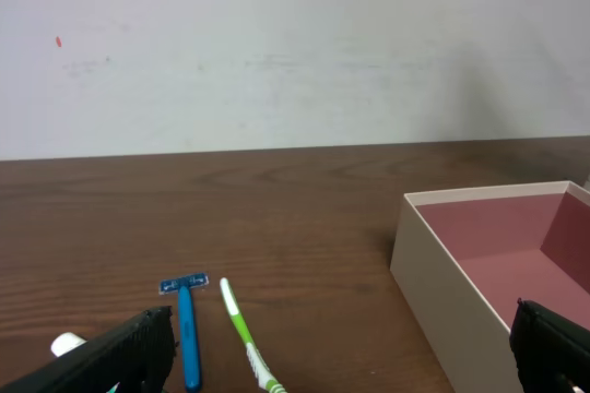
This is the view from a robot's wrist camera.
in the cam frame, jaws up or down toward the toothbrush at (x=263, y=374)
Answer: Down.
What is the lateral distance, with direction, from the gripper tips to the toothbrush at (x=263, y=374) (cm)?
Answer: Left by 5.0 cm.
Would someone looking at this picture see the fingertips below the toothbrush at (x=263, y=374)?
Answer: No.
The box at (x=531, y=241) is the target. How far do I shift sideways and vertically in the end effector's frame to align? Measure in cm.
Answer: Right by 22.0 cm; down by 14.8 cm.
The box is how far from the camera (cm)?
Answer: 39.8 cm.
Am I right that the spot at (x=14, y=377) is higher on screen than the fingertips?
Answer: No.
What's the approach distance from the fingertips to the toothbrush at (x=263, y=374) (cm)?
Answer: 9.8 cm.
